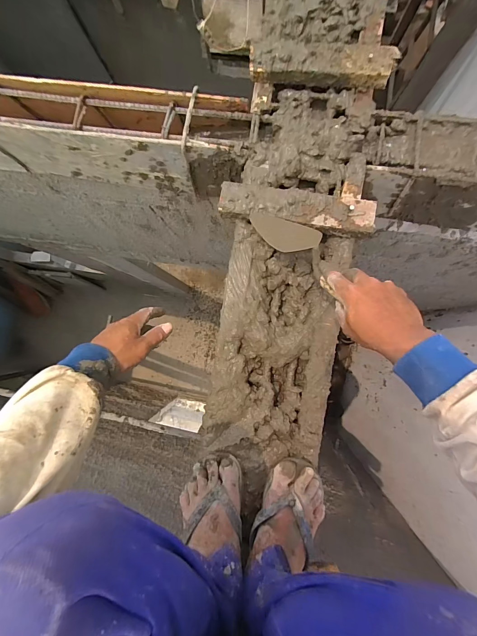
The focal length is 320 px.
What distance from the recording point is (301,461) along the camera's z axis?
0.548 m

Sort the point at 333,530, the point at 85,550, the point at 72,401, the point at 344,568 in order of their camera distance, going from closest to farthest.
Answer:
the point at 85,550 < the point at 72,401 < the point at 344,568 < the point at 333,530

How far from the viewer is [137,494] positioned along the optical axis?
172.5cm

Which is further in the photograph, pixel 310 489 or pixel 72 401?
pixel 310 489

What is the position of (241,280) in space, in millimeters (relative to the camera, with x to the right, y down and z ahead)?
(6, -70, 593)

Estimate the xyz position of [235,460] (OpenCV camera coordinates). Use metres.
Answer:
(-0.006, 0.249, 0.556)

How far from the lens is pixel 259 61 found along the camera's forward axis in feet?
1.865

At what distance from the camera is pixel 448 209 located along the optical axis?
26.13 inches

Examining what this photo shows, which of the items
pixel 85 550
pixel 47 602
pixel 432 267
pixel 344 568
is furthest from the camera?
pixel 344 568

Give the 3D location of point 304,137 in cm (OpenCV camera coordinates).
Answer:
(12.0, -32.6, 57.6)

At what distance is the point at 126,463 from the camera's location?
6.638ft

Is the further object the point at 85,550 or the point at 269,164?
the point at 269,164

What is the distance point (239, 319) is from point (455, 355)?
1.103ft

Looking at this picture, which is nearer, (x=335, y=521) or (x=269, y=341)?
(x=269, y=341)

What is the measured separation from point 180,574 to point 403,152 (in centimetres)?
70.6

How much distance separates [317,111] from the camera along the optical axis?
62.2cm

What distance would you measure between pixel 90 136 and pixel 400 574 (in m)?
2.007

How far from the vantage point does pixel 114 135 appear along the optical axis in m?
0.606

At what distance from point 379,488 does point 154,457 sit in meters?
1.679

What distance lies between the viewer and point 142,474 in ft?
6.282

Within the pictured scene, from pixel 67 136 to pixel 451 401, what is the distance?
76.3 cm

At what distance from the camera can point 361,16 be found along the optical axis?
58.8 cm

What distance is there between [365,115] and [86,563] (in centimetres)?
71.8
